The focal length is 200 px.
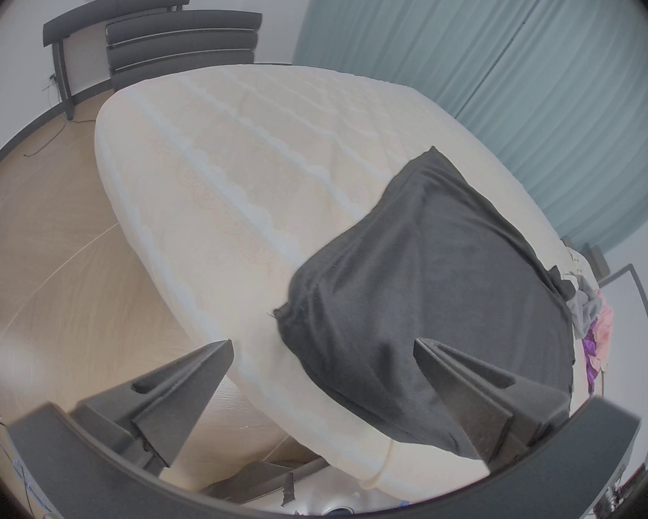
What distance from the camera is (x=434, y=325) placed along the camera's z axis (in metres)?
0.144

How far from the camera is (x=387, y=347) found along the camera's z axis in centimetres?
12.3

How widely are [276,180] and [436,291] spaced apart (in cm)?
17.2

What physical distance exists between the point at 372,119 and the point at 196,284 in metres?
0.387

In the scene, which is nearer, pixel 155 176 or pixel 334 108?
pixel 155 176

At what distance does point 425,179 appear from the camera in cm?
24.6

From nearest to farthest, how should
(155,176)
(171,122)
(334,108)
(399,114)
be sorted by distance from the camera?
(155,176), (171,122), (334,108), (399,114)

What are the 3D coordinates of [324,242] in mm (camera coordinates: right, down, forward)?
(1, -13, 151)

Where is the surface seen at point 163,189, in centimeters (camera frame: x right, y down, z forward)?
(-13.1, -5.5, 12.6)

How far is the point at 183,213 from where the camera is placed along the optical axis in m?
0.125

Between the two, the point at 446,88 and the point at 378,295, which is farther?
the point at 446,88

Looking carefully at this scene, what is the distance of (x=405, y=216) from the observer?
0.189m

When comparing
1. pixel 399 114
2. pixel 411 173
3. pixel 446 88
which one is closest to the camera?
pixel 411 173

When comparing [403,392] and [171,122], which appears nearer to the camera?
[403,392]

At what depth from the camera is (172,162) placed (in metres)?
0.136

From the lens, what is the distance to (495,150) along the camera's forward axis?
100.7 cm

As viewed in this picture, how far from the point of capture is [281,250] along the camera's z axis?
0.447 feet

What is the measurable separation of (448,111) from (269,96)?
1.525 metres

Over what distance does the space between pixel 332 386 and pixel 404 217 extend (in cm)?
16.1

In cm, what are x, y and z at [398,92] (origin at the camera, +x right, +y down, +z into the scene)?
(31.5, -69.9, 63.4)

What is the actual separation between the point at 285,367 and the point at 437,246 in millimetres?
178

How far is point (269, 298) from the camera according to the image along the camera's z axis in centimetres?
12.1

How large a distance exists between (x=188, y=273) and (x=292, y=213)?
0.087m
